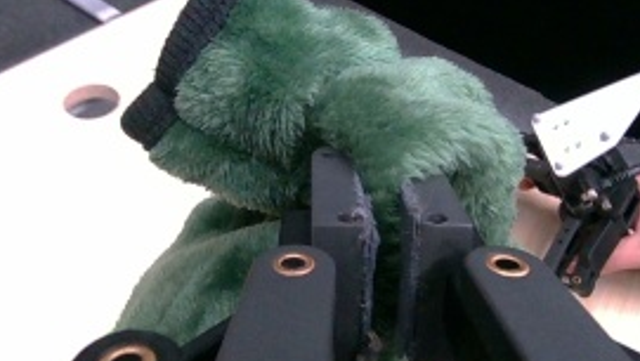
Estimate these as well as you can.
[INFO] Euclidean the surface at [541, 3]–the surface at [69, 17]: 1376 millimeters
[INFO] farthest of the surface at [286, 289] and the surface at [69, 17]: The surface at [69, 17]
[INFO] nearest to cam (the surface at [123, 258]|the surface at [541, 3]): The surface at [123, 258]
[INFO] camera distance difference the surface at [485, 41] vs the surface at [109, 135]: 689 millimeters
[INFO] the surface at [27, 100] z distance from camera: 449 millimeters
